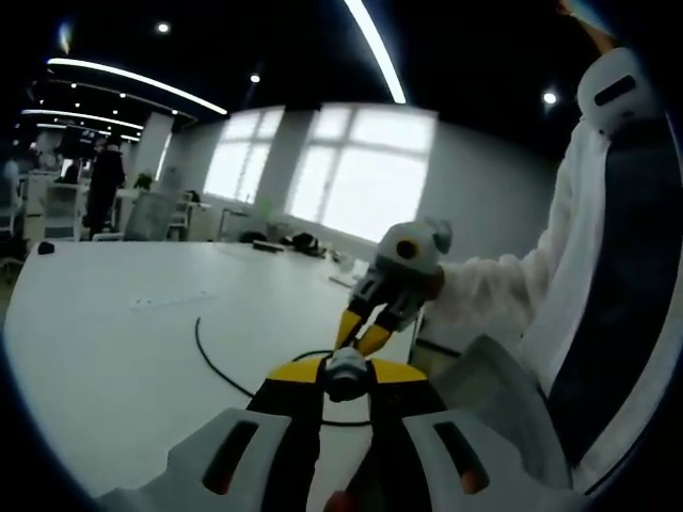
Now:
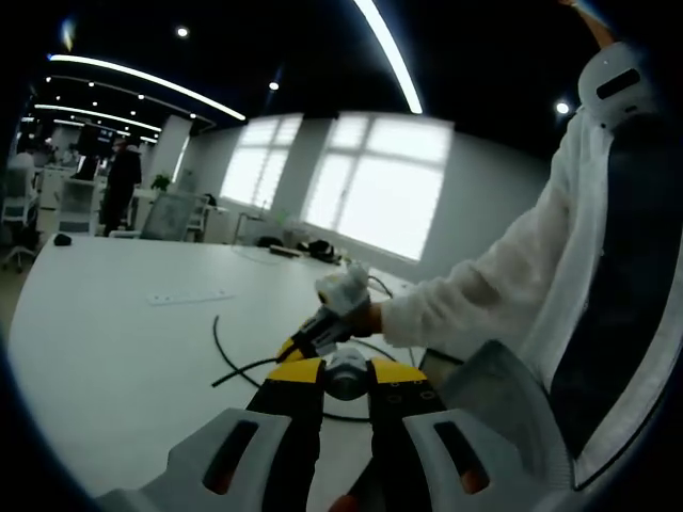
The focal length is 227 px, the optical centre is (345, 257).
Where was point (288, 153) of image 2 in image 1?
[271, 146]
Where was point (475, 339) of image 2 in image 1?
[464, 328]
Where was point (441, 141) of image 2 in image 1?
[425, 130]
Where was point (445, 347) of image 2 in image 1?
[434, 336]
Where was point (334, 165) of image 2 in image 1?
[317, 157]
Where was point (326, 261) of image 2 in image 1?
[310, 255]
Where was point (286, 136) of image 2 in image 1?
[268, 129]
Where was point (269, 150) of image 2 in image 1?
[252, 144]
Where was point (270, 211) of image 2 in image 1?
[254, 206]
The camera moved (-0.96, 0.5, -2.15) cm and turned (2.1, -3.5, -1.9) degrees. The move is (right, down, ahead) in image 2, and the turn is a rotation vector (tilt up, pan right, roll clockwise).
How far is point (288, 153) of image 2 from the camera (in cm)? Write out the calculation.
In image 1: (271, 146)
Lens distortion: too large to triangulate
Depth by eye ≈ 308.8 cm
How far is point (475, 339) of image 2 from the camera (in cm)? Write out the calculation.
In image 1: (464, 328)
Lens distortion: too large to triangulate
Depth by eye ≈ 209.5 cm
